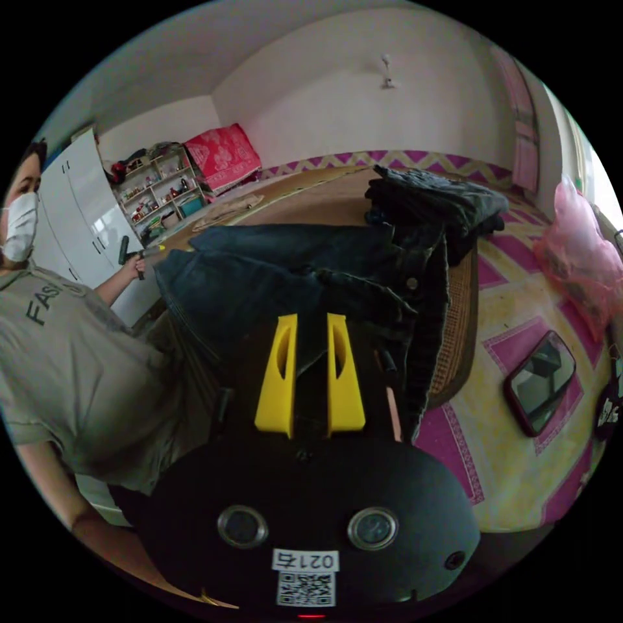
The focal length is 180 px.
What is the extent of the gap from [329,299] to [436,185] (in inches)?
19.09

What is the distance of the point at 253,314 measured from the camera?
1.144 feet

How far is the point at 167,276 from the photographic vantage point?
58.5 centimetres

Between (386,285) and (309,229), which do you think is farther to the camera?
(309,229)

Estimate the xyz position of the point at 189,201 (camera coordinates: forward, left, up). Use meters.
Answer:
(2.017, 1.813, 1.684)

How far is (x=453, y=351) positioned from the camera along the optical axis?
22.9cm

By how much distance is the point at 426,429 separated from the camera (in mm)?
182

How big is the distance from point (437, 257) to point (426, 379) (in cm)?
23.7

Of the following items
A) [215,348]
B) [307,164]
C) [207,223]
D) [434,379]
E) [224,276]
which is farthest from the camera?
[307,164]

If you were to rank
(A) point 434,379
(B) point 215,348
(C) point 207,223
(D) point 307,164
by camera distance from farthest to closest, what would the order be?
(D) point 307,164 → (C) point 207,223 → (B) point 215,348 → (A) point 434,379

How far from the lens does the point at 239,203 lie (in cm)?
89.6

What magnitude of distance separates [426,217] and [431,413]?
42.5 cm

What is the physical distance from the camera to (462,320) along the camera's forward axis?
0.838ft

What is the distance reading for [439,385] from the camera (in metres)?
0.207

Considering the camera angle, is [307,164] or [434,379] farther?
[307,164]

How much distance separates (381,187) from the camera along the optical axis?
0.461 m

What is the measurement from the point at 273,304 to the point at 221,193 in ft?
8.920

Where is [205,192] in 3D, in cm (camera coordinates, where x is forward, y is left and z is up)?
(202.3, 154.8, 178.7)

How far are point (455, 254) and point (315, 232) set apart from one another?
392mm

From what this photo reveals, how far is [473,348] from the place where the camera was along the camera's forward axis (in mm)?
221

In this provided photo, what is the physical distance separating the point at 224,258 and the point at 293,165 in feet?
7.510

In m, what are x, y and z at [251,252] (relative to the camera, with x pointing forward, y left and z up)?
(0.538, 0.191, 0.199)

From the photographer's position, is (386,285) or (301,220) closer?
(386,285)
